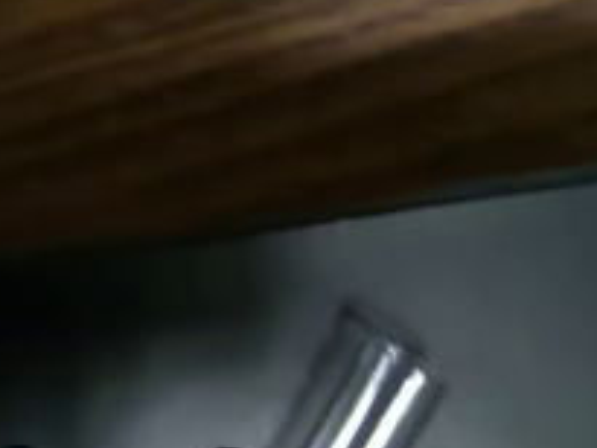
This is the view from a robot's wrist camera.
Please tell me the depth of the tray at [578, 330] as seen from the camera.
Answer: Approx. 0.185m.
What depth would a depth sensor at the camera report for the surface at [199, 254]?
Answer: Approx. 0.172m.
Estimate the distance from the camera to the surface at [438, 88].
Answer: Approx. 0.176m.
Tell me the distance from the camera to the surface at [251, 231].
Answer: Approx. 0.173m.
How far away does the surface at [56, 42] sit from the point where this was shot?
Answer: Approx. 0.163m.
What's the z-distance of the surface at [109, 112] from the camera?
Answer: Approx. 0.166m.
